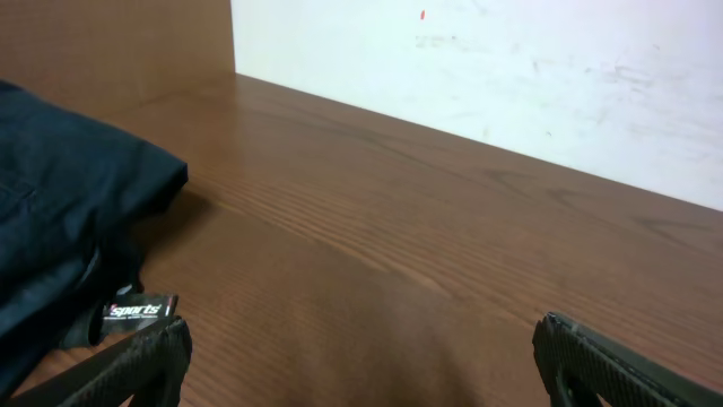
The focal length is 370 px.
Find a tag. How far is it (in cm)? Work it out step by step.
Location: (133, 310)
Opposite edges: (104, 313), (173, 313)
Span in pixels = 173 - 104 = 69 px
Actual span ≈ 5.0 cm
Distance from the camera = focal length * actual span / span in pixels = 370 * 5.0 / 69 = 26.8 cm
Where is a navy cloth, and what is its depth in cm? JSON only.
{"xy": [88, 179], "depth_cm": 26.0}
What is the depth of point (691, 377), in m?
0.28
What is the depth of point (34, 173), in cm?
23.9
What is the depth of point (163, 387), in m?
0.08
